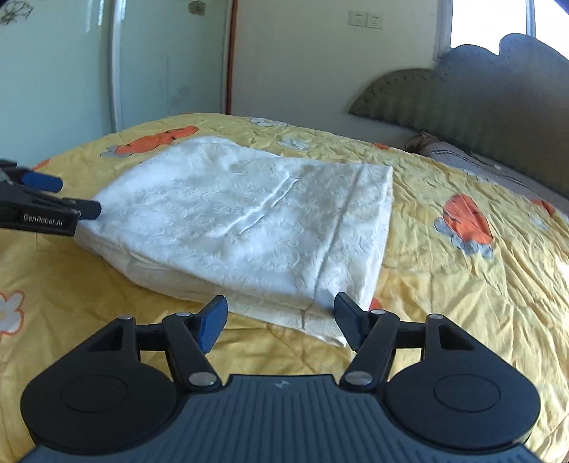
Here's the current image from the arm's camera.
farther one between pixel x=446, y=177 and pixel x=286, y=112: pixel x=286, y=112
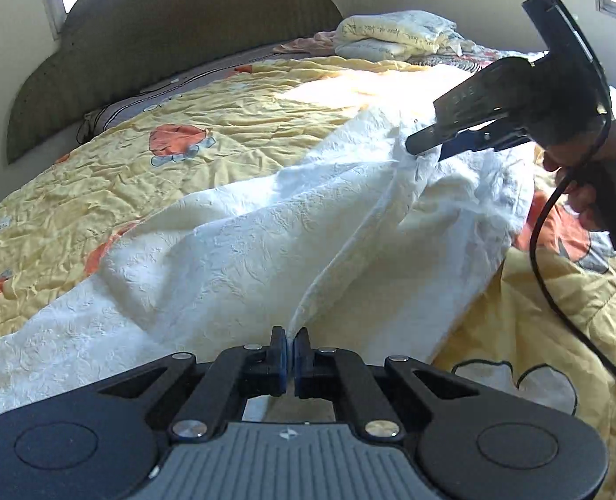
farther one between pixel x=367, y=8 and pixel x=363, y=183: pixel x=367, y=8
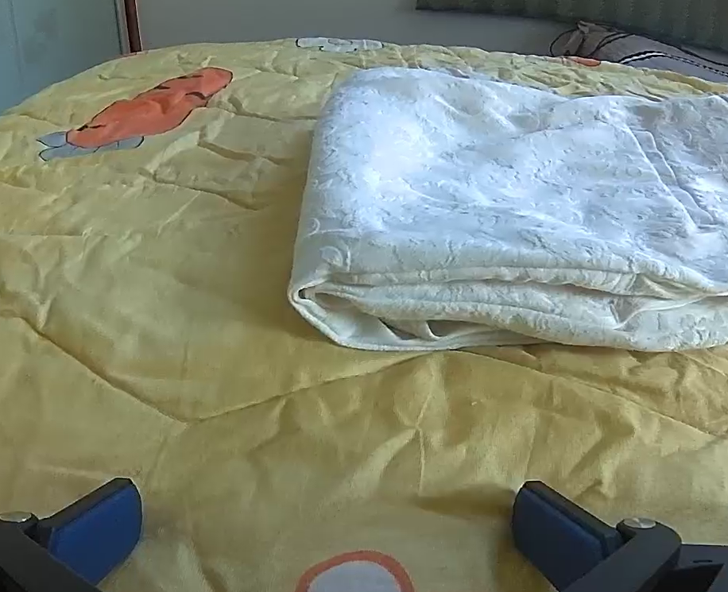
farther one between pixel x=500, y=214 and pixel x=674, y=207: pixel x=674, y=207
